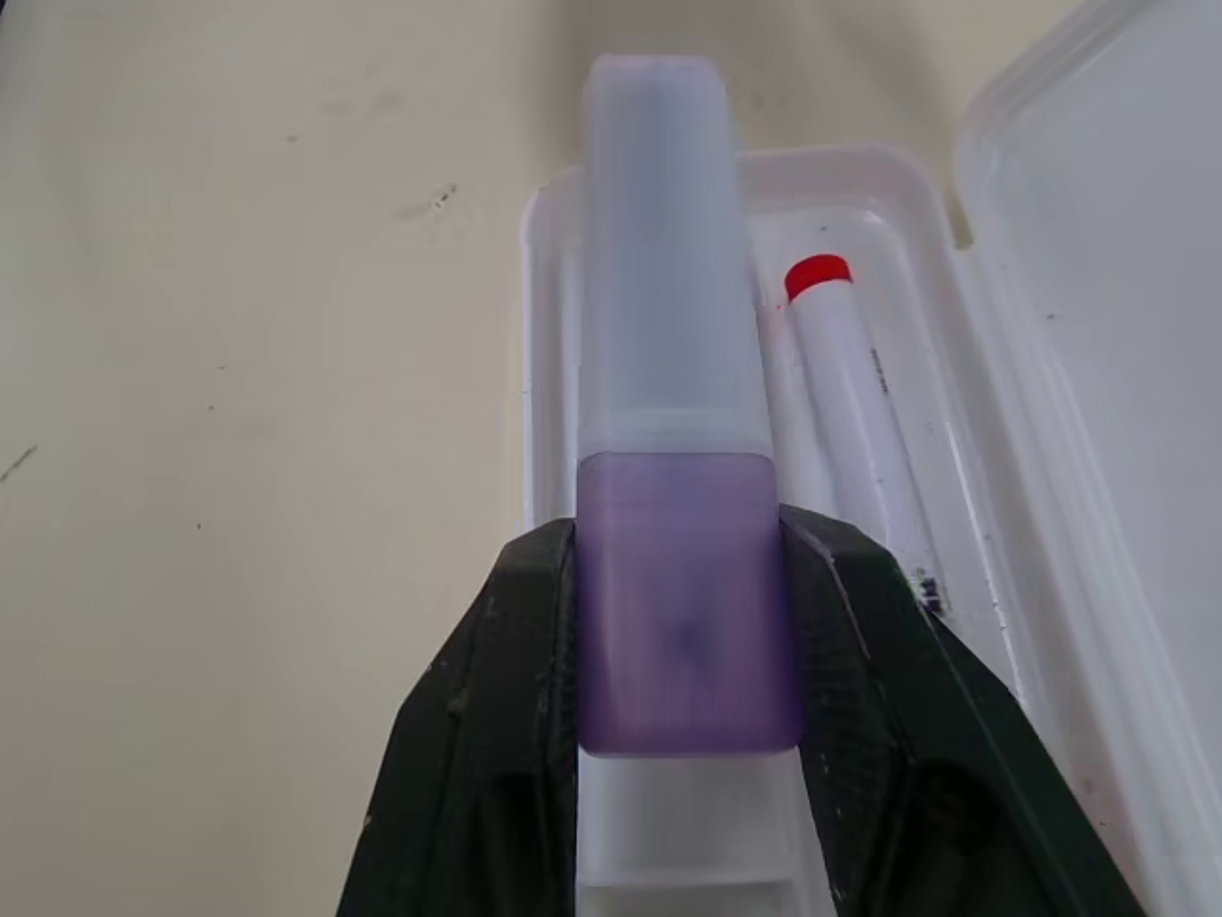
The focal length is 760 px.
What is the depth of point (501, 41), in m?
0.21
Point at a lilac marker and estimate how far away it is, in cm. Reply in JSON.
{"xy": [680, 583], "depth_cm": 8.7}
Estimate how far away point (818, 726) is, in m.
0.08
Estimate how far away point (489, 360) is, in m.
0.17
